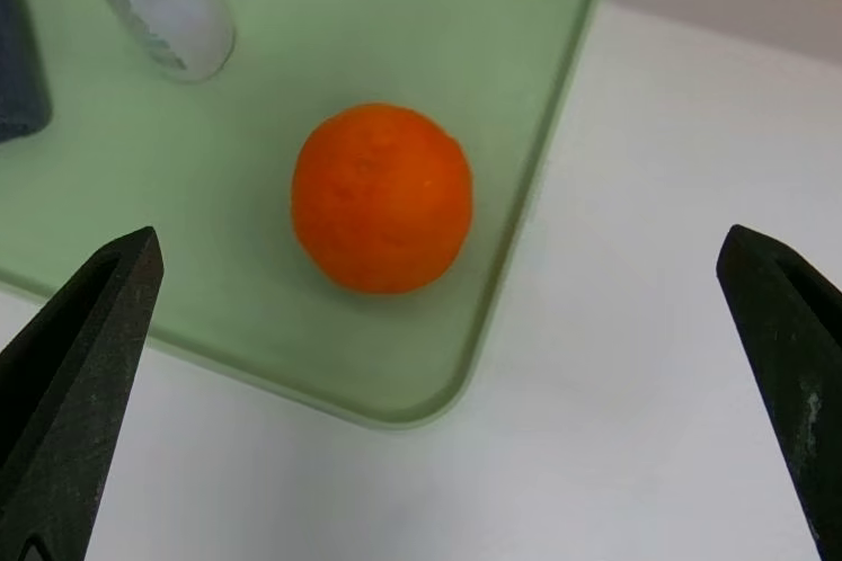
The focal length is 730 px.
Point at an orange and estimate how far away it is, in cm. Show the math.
Location: (381, 211)
Edge pixels: (381, 104), (381, 293)
Size in pixels = 293 - 104 = 189 px
Physical size ~ 7.3 cm
Distance = focal length * physical size / size in pixels = 730 * 7.3 / 189 = 28.2 cm
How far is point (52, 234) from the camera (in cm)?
34.6
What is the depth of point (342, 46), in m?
0.351
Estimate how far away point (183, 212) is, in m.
0.343
